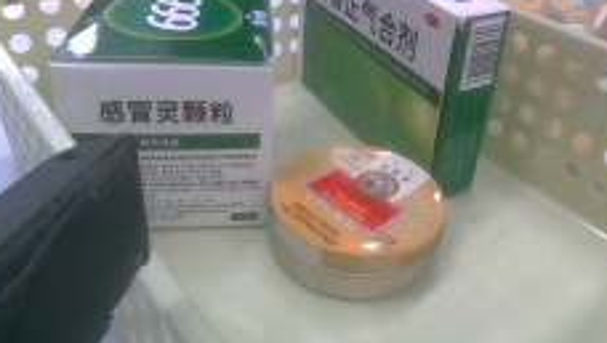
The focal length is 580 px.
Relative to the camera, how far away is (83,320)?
0.077 meters

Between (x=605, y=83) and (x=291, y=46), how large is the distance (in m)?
0.186

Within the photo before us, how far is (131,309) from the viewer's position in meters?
0.171

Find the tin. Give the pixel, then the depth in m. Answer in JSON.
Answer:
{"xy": [360, 214], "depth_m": 0.224}

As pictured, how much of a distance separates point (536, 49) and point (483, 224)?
8.4cm

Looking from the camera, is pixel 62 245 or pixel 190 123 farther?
pixel 190 123

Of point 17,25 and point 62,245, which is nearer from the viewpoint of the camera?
point 62,245

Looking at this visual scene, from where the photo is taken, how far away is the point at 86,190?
0.255 feet

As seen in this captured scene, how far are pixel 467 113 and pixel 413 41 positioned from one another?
0.127ft

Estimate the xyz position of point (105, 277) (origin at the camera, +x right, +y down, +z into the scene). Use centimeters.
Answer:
(-2.6, 1.4, 8.2)

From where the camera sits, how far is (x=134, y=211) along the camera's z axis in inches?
3.58

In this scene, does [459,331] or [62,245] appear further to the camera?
[459,331]

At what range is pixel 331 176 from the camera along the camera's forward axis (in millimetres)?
240

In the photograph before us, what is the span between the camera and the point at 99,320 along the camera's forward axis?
81mm

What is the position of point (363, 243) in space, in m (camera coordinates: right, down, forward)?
(0.022, 0.026, 0.211)

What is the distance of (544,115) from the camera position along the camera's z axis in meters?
0.261

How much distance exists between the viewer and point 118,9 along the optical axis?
0.235 meters

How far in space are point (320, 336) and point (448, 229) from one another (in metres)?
0.080
